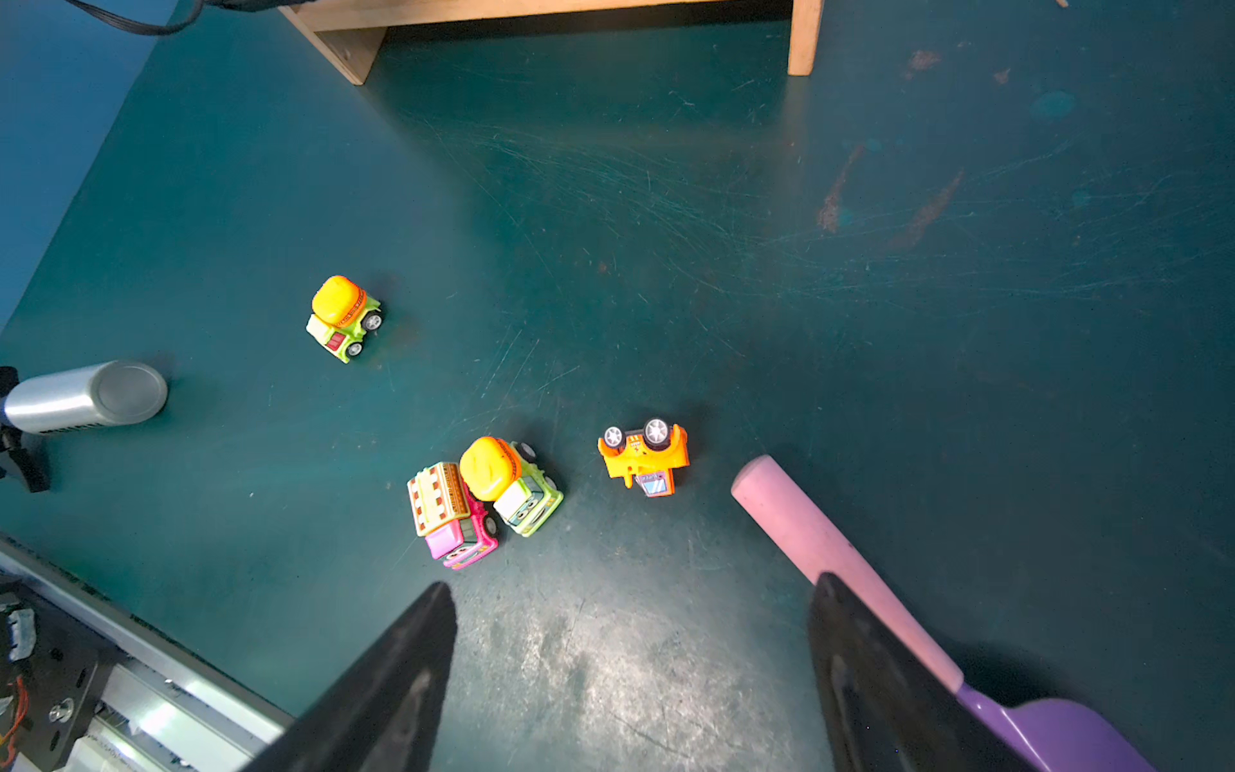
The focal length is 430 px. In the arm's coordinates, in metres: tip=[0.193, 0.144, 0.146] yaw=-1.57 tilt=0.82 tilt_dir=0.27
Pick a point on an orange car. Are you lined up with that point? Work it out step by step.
Orange car: at (645, 454)
Where the gripper would land if lowered vertically: (690, 547)
Offset right in the picture ~ -0.017 m
Offset up in the picture ~ 0.041 m
Picture right, in the arm's axes = (cos(yaw), sin(yaw)) = (cos(-1.57), sin(-1.57)) = (0.001, -1.000)
Picture up, in the arm's axes = (-sin(yaw), cos(yaw)) = (1.000, 0.001)
Move = offset right * picture right + offset up * picture up = -0.017 * (0.001, -1.000) + 0.041 * (1.000, 0.001) = (0.041, 0.017) m
Target = tip + move = (0.193, 0.144) + (0.041, 0.017) = (0.234, 0.161) m
Distance to move = sqrt(0.041**2 + 0.017**2) = 0.044 m
Lined up (within 0.02 m)? 0.044 >= 0.02, so no
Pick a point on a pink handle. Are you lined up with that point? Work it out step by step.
Pink handle: at (765, 489)
Where the gripper would land if lowered vertically: (690, 547)
Offset right in the picture ~ 0.038 m
Offset up in the picture ~ 0.025 m
Picture right, in the arm's axes = (cos(yaw), sin(yaw)) = (cos(-1.57), sin(-1.57)) = (0.001, -1.000)
Picture up, in the arm's axes = (-sin(yaw), cos(yaw)) = (1.000, 0.001)
Move = offset right * picture right + offset up * picture up = 0.038 * (0.001, -1.000) + 0.025 * (1.000, 0.001) = (0.025, -0.038) m
Target = tip + move = (0.193, 0.144) + (0.025, -0.038) = (0.218, 0.106) m
Distance to move = sqrt(0.025**2 + (-0.038)**2) = 0.045 m
Lined up (within 0.02 m)? 0.045 >= 0.02, so no
